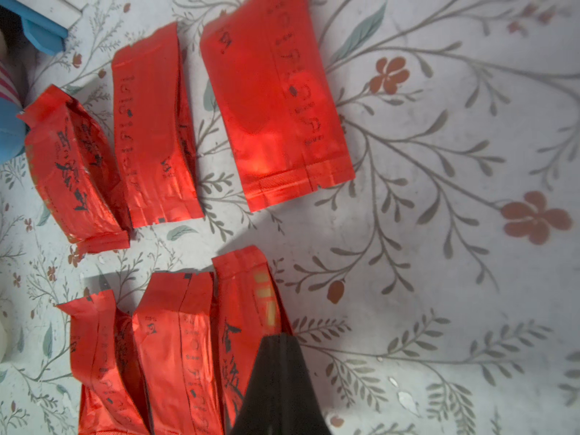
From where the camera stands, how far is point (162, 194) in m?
0.14

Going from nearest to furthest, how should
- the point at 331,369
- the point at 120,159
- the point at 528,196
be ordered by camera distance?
1. the point at 528,196
2. the point at 331,369
3. the point at 120,159

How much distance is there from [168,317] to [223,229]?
0.06m

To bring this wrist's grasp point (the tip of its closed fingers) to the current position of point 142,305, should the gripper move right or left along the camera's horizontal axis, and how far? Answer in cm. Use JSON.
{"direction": "left", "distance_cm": 8.5}

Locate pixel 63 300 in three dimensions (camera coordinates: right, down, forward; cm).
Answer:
(-18.7, 6.4, 19.3)

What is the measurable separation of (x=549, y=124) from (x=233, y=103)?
125mm

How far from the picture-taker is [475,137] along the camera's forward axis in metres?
0.10

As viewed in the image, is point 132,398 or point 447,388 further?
point 132,398

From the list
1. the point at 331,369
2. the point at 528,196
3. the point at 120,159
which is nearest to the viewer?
the point at 528,196

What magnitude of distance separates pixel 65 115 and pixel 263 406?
178 millimetres

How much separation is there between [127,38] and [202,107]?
8.0 cm

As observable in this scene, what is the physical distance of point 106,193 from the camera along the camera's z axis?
152mm

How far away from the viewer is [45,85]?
7.43 inches

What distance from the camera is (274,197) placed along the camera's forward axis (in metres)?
0.12

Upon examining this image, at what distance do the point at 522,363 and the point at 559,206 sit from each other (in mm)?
57

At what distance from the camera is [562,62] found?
90mm

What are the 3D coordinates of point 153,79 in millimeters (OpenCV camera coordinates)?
(-81, -76, 138)

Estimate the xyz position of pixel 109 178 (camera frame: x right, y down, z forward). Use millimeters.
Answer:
(-119, -24, 154)

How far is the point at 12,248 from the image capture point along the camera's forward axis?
21.6 cm

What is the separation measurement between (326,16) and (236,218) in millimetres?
104

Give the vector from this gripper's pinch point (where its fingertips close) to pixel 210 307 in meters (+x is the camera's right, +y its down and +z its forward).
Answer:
(-0.039, -0.004, 0.033)

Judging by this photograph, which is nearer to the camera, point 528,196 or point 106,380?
point 528,196

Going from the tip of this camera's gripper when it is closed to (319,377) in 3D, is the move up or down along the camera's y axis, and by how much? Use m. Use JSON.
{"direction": "down", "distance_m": 0.026}

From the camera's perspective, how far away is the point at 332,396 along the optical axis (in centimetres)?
12.3

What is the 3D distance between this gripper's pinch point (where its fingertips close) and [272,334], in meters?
0.007

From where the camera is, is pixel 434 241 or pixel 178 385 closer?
pixel 434 241

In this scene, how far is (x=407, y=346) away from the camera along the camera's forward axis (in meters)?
0.11
